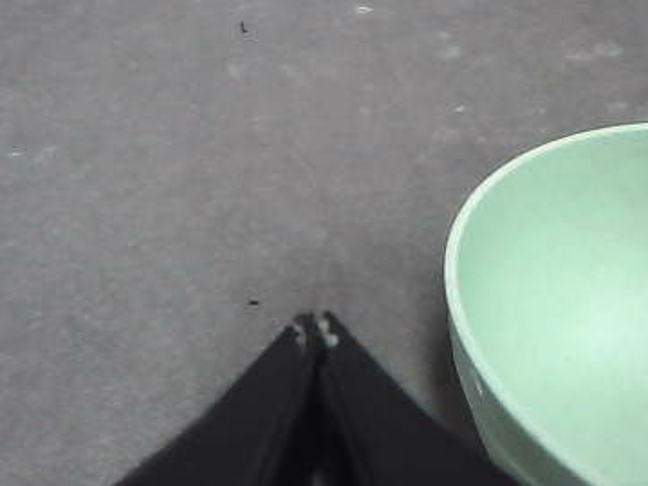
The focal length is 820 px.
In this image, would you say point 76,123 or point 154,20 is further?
point 154,20

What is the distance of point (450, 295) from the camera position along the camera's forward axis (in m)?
0.20

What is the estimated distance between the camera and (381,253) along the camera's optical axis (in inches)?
13.01

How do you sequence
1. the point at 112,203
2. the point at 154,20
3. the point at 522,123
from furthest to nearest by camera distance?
the point at 154,20 → the point at 522,123 → the point at 112,203

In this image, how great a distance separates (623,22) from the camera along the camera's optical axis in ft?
1.59

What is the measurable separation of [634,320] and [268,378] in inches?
7.78

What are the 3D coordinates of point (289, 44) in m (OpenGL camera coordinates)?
(-0.021, 0.119, -0.484)

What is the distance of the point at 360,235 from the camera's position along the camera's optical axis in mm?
340

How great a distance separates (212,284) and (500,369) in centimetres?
12.4

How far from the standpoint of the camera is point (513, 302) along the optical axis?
0.25 meters

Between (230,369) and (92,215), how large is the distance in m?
0.11

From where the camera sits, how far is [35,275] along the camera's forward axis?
1.082 ft

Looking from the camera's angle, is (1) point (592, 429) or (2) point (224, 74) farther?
(2) point (224, 74)

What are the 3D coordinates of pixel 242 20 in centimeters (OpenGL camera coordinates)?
(-5.2, 14.2, -51.4)

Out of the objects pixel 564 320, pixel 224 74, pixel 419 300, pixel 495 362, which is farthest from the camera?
pixel 224 74

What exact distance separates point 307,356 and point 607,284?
183 millimetres

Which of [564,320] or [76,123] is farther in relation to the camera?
[76,123]

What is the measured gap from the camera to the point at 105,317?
1.015 ft

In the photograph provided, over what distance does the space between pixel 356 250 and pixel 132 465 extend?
12.2 centimetres

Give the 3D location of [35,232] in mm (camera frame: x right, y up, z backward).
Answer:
(-124, 5, -351)

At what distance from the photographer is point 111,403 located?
0.28m

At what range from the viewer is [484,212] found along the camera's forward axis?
22.9 centimetres

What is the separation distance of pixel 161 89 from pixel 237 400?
0.37 meters
